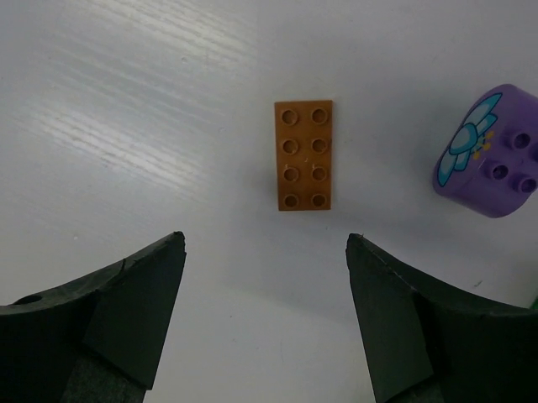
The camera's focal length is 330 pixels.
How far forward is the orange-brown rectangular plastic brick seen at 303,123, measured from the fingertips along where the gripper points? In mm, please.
69 mm.
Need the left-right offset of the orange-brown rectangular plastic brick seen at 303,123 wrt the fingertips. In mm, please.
Right by 21 mm.
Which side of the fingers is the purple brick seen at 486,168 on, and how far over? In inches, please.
Right by 4.2 in.
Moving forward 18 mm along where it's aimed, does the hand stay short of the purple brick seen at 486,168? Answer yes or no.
Yes.
